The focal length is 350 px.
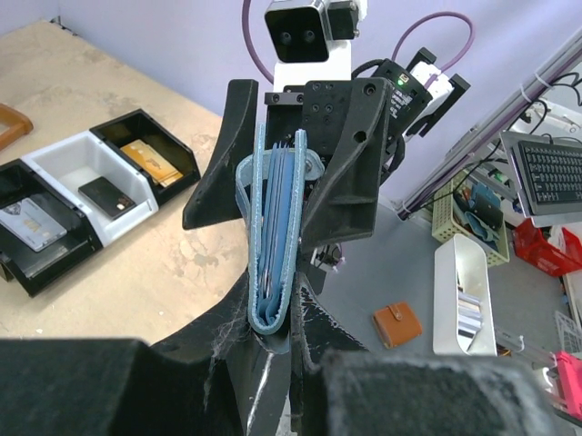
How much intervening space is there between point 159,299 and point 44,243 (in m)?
0.199

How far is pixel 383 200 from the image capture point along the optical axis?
1001 millimetres

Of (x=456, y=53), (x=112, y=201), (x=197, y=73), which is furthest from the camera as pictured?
(x=197, y=73)

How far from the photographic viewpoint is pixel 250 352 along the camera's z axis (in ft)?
0.342

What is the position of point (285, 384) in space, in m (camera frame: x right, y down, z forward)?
(-0.016, 0.276, 0.595)

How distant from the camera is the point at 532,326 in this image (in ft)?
7.602

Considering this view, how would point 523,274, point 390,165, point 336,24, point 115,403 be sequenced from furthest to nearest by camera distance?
point 523,274 > point 390,165 > point 336,24 > point 115,403

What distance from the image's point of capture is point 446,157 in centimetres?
86.8

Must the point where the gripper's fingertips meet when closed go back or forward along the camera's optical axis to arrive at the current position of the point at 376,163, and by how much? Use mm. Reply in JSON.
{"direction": "forward", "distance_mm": 76}

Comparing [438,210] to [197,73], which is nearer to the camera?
[197,73]

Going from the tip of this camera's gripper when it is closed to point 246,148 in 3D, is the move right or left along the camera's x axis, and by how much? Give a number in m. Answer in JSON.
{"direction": "left", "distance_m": 0.026}

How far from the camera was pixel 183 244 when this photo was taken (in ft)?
2.193

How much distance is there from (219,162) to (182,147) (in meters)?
0.523

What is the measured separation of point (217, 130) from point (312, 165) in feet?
2.325

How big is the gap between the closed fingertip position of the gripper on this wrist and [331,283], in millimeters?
627

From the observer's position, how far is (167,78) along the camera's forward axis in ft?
3.050

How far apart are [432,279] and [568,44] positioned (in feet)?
1.842

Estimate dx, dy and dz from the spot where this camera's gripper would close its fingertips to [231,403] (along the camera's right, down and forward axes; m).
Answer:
(-0.005, 0.013, -0.075)

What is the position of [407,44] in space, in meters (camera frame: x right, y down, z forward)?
(0.230, -0.364, 0.720)

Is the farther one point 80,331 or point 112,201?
point 112,201

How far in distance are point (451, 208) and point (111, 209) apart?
834mm

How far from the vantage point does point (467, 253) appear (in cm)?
91.2

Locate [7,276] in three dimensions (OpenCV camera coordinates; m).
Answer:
(-0.413, 0.080, 0.502)

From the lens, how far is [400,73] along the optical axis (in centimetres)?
29.2

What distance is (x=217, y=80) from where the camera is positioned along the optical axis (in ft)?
2.940

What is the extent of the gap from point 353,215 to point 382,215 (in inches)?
30.04

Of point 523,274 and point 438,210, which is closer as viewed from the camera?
point 438,210
